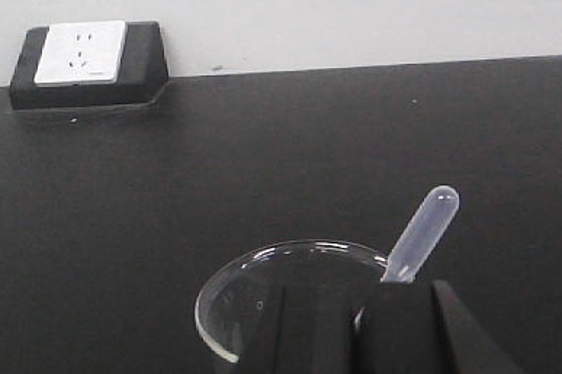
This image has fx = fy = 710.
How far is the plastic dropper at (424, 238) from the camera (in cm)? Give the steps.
Real size ≈ 1.2 cm
Endpoints: (407, 227), (436, 246)
Apparent size = √((436 - 407)² + (246 - 227)²) = 35 px
Distance from the camera = focal length · real size / apparent size = 710 · 1.2 / 35 = 24.3 cm
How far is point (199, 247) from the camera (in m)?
0.48
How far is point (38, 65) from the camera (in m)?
0.77
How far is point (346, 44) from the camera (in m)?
0.83
